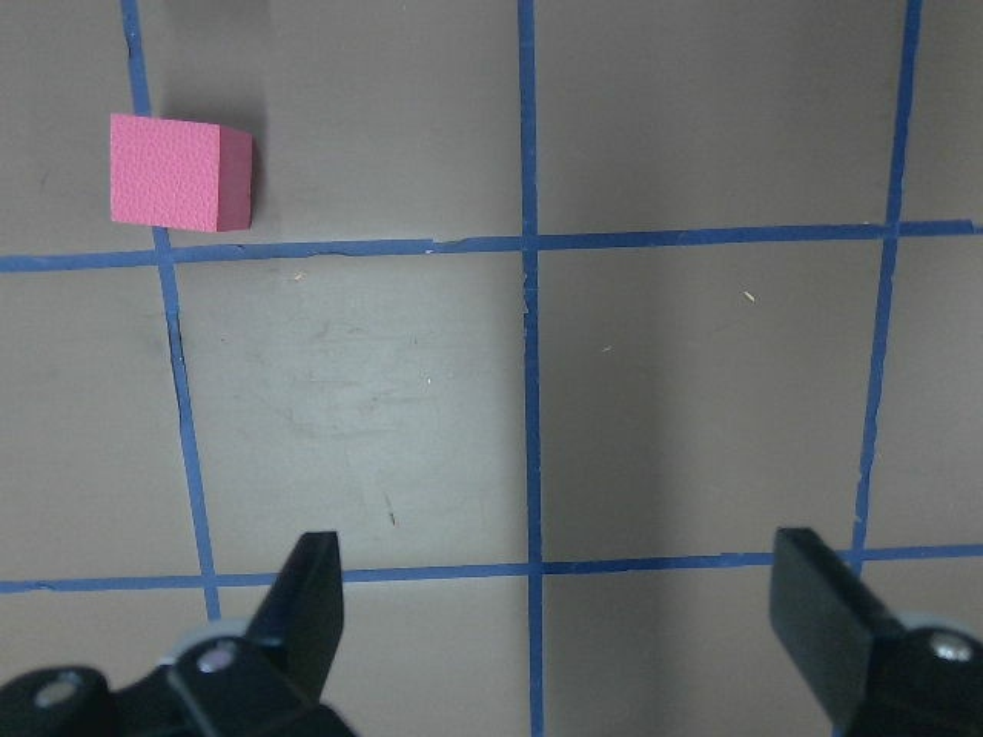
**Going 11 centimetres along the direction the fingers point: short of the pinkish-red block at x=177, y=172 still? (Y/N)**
Y

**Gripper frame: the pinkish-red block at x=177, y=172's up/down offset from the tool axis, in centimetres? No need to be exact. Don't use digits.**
up: nine centimetres

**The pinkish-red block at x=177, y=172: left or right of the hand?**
left

